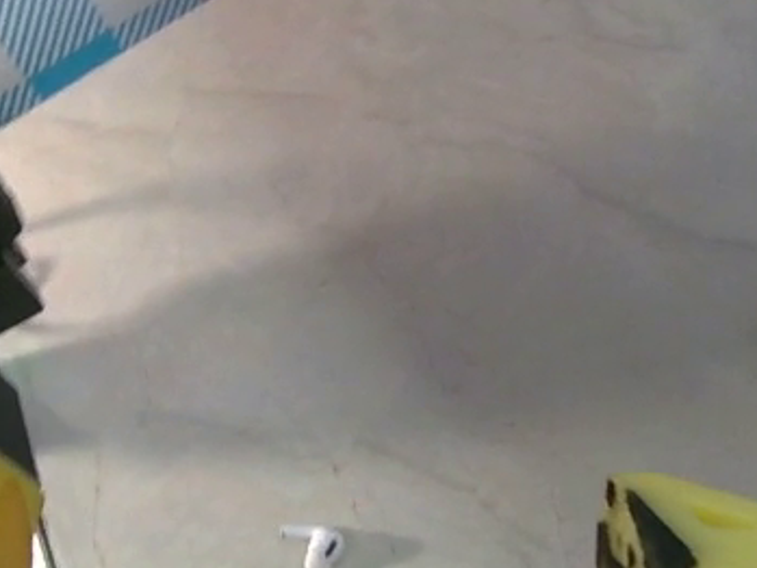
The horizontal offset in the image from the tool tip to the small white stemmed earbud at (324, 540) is 1.0 cm to the right.
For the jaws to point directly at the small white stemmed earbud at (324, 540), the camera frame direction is down.
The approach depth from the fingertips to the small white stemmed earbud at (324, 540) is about 21.4 cm.
